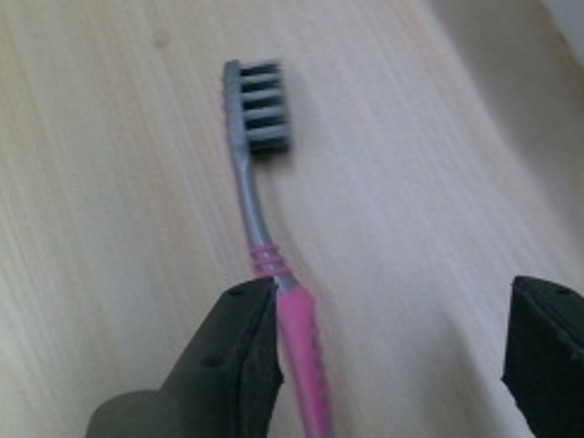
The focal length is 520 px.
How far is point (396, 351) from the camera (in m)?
0.138
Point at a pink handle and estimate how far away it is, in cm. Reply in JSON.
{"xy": [296, 305], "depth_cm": 13.2}
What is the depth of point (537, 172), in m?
0.146
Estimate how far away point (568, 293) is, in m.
0.090
